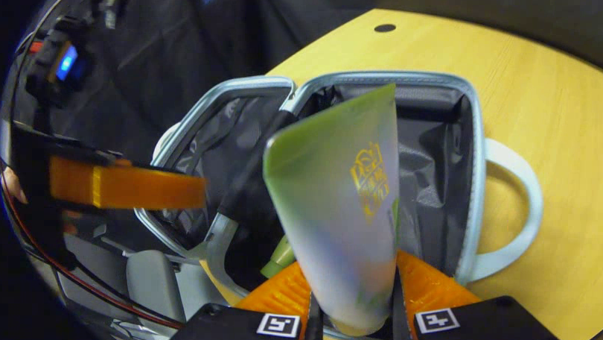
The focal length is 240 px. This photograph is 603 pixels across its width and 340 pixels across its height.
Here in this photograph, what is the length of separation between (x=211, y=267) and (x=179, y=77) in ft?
2.319

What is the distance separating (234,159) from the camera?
0.328m

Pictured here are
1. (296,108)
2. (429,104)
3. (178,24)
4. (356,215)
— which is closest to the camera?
(356,215)

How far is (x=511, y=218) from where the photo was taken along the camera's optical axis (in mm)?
180

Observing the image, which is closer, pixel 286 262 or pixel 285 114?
pixel 286 262

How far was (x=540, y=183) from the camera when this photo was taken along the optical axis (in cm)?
17.5

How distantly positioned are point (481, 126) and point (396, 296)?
0.614ft

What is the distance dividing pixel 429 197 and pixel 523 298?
0.177m

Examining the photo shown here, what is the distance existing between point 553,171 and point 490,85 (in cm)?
19.4

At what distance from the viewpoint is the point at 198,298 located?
1052mm

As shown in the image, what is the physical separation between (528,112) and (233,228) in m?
0.425

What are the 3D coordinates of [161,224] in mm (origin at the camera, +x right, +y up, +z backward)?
(-163, -72, -231)

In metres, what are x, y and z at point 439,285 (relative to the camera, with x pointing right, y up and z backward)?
(0.060, -0.064, -0.086)

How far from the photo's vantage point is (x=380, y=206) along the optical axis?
0.263ft

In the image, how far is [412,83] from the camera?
0.251m

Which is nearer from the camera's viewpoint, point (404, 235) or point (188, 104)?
point (404, 235)

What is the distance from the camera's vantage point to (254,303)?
8.9 centimetres

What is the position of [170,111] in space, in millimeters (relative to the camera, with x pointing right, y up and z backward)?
(-462, 207, -708)

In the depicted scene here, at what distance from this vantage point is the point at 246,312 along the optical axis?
0.250ft

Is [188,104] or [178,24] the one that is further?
[188,104]

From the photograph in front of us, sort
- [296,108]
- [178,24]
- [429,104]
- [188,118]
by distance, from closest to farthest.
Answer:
[429,104] → [296,108] → [188,118] → [178,24]

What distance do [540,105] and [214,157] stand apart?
0.517m

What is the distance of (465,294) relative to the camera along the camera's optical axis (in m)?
0.073
